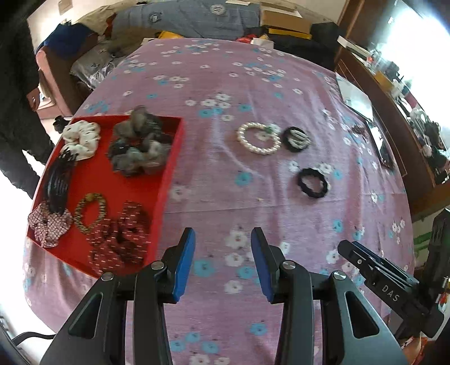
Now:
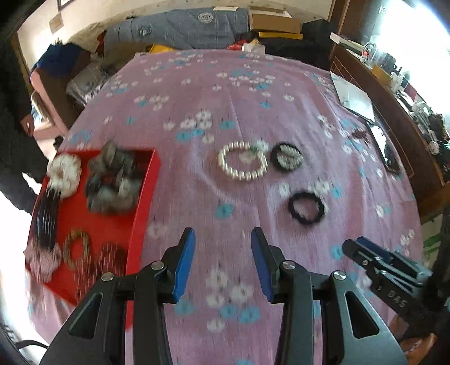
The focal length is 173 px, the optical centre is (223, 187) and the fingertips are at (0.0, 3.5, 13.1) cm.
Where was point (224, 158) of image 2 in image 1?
[242, 134]
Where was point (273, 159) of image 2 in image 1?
[285, 140]
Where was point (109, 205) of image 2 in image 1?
[136, 165]
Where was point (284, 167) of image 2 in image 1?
[294, 147]
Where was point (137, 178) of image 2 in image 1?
[165, 143]
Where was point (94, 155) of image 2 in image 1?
[120, 120]
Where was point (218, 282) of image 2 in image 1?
[236, 241]
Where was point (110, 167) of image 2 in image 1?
[139, 131]
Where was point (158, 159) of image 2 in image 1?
[182, 130]
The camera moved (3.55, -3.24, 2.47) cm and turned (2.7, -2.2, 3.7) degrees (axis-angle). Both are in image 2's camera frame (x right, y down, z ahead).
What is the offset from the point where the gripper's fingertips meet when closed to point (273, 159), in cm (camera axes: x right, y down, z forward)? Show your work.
Match in image 1: (285, 140)
Lens distortion: too large to triangulate
Depth by eye ≈ 25.0 cm
Right of the camera ≈ 7.5 cm
Down from the camera ≈ -4.2 cm
From the fingertips = (right, down, depth) − fingertips = (7.5, -4.2, 25.0) − (0.0, 3.5, 13.1) = (7.5, -7.7, 11.9) cm
Is that point where the fingertips would close? no
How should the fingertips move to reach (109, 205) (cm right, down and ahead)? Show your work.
Match in image 1: (136, 165)
Lens distortion: too large to triangulate
Depth by eye ≈ 16.8 cm
Right of the camera ≈ -13.3 cm
Down from the camera ≈ 2.1 cm
From the fingertips = (right, down, depth) − fingertips = (-13.3, 2.1, 16.8) − (0.0, 3.5, 13.1) = (-13.3, -1.4, 3.7) cm
Is that point where the fingertips would close? no
